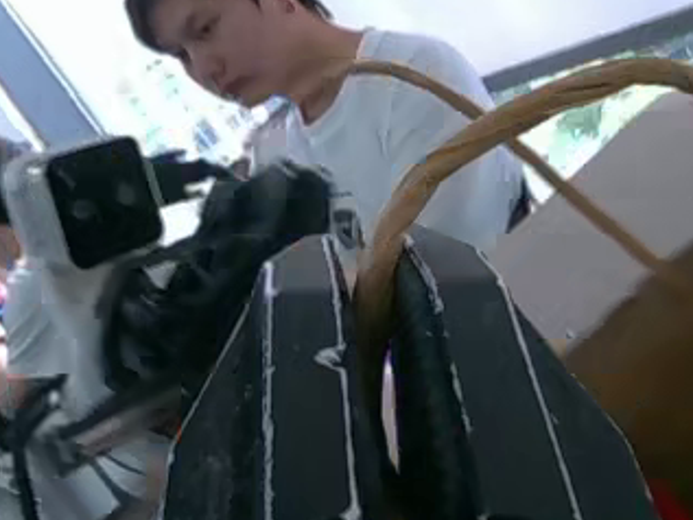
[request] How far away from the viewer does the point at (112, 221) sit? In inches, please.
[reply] 10.7 inches
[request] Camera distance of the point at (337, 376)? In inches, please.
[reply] 2.8 inches
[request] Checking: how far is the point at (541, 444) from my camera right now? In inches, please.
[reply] 2.6 inches
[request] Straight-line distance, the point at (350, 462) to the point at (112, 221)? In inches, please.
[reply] 8.8 inches
